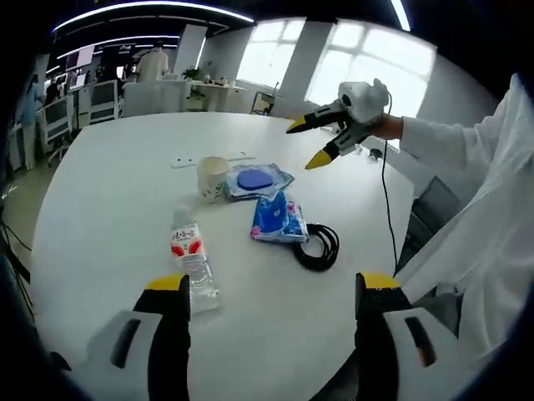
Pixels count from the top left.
1. how long is the paper cup actually, not in the image
Around 10.0 cm.
2. To pick up the blue tissue pack at (x=279, y=221), how wide is it across?
Around 10.7 cm.
